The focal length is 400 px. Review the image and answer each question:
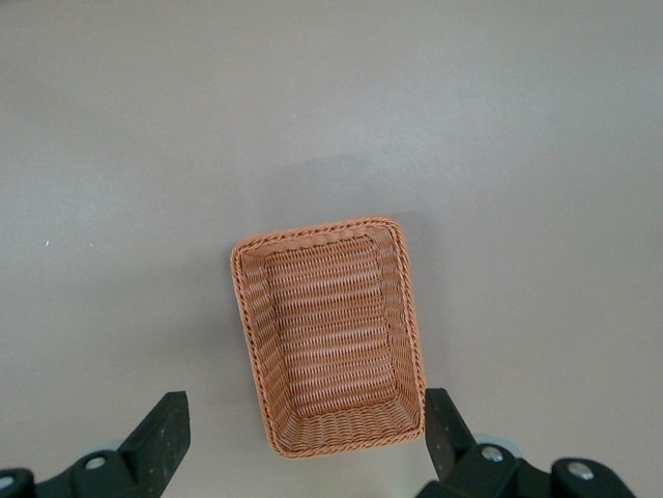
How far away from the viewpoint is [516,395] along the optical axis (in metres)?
0.644

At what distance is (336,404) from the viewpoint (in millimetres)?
648

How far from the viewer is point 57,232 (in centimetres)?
62.1

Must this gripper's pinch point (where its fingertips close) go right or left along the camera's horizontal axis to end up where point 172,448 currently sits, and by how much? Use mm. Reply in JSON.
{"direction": "left", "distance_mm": 43}

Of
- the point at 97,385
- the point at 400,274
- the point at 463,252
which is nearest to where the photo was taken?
the point at 400,274

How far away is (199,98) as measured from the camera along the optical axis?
586mm

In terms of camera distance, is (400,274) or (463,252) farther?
(463,252)

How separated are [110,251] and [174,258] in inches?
4.03

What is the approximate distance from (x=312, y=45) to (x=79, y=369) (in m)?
0.631

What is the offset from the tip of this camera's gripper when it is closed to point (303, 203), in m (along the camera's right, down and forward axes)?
(-0.036, -0.130, 0.443)

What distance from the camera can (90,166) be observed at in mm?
604

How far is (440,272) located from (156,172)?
1.502 feet

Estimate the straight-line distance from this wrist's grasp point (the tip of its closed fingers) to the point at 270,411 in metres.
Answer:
0.477

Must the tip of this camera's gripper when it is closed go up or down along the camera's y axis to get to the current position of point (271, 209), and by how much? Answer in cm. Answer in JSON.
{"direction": "up", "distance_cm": 12.3}

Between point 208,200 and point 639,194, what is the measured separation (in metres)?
0.647

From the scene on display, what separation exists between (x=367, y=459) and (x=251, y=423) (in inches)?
7.96

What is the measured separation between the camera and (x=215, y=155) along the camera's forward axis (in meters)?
0.598

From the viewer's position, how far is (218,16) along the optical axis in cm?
57.0

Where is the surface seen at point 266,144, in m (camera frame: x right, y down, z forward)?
(-0.100, -0.157, 0.594)

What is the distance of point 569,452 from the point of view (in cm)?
65.6

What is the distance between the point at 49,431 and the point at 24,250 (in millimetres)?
308

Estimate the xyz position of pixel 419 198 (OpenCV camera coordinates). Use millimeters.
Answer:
(127, -78, 601)

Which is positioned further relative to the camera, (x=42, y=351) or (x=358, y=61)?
(x=42, y=351)

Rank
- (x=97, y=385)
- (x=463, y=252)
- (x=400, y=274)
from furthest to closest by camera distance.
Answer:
(x=97, y=385)
(x=463, y=252)
(x=400, y=274)

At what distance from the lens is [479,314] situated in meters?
0.626

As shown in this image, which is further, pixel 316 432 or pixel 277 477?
pixel 277 477

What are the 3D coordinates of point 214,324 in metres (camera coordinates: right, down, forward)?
(-0.189, 0.117, 0.637)
